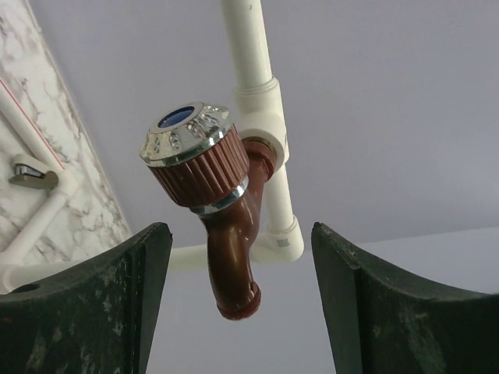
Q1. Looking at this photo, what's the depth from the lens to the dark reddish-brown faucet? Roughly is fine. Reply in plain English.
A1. Estimated at 0.11 m.

